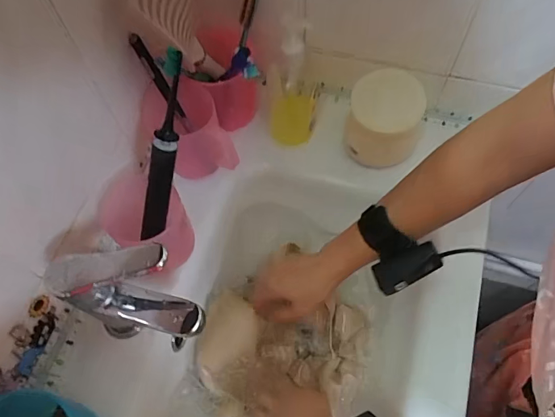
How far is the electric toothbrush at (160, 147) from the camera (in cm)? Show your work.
Edge pixels: (177, 54), (152, 240)
Physical size across the line of sight ~ 18.6 cm
Apparent size = sqrt((177 - 152)**2 + (240 - 54)**2) = 188 px
Focal length ~ 420 px
Depth = focal length * physical size / apparent size = 420 * 18.6 / 188 = 41.6 cm
